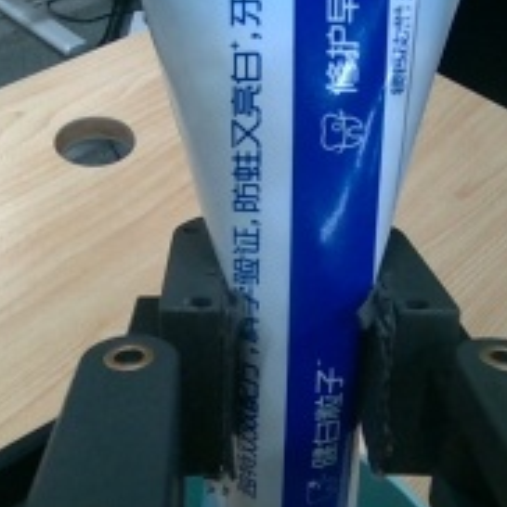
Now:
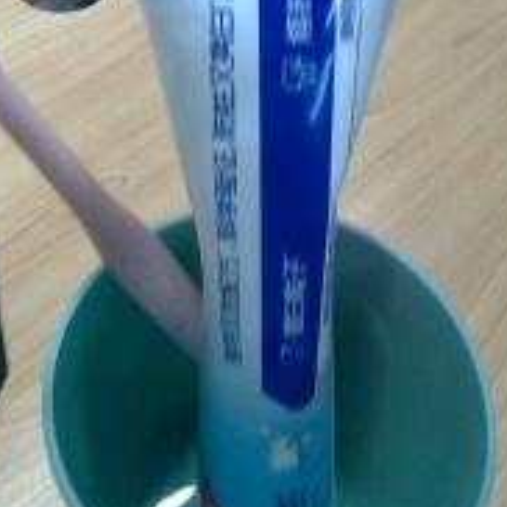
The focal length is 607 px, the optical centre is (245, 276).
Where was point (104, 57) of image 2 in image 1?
[132, 210]
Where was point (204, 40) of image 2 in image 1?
moved
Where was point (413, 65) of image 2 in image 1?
[420, 219]
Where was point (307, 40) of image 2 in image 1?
moved
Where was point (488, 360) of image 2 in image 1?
out of view
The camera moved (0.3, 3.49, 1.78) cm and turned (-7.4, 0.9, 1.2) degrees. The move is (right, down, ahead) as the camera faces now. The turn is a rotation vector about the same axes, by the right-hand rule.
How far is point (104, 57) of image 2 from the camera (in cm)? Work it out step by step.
Match in image 1: (132, 210)
Lens distortion: small
Without the rotation = (132, 210) rotated by (7.4, -0.9, -1.2) degrees = (117, 131)
Parallax in y = 131 - 57 = 74 px
Pixels from centre = 131 - 276 = -145 px
Depth = (focal length * move down - pixels from centre * move ahead) / parallax = (607 * 3.49 - (-145) * 1.78) / 74 = (2118.43 - (-258.1)) / 74 = 2376.53 / 74 = 32.1 cm
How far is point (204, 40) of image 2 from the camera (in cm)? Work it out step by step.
Match in image 1: it moved, so can't triangulate
Estimated depth: about 8.6 cm
